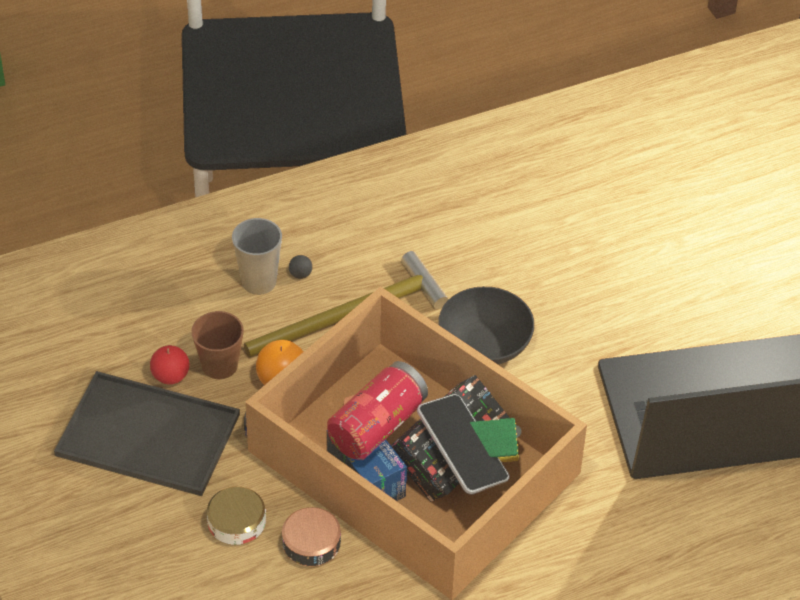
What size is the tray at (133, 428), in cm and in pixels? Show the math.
True size ≈ 23.9 cm
Endpoints: (74, 412), (221, 453)
Size in the image = √((221 − 74)² + (453 − 412)²) = 153 px
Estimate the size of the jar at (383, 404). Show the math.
True size ≈ 16.1 cm
Endpoints: (337, 447), (418, 373)
Size in the image = √((418 − 337)² + (447 − 373)²) = 110 px
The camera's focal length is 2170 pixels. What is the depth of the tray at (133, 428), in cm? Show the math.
Depth = focal length × true size / size in the image = 2170 × 23.9 / 153 = 339.0 cm
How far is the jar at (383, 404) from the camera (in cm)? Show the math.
Depth = focal length × true size / size in the image = 2170 × 16.1 / 110 = 317.6 cm
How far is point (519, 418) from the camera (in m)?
3.26
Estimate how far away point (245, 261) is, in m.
3.41
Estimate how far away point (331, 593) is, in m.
3.11
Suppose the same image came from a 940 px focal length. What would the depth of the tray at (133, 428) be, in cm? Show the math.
Depth = focal length × true size / size in the image = 940 × 23.9 / 153 = 146.8 cm
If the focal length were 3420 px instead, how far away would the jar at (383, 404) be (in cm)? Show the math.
Depth = focal length × true size / size in the image = 3420 × 16.1 / 110 = 500.6 cm
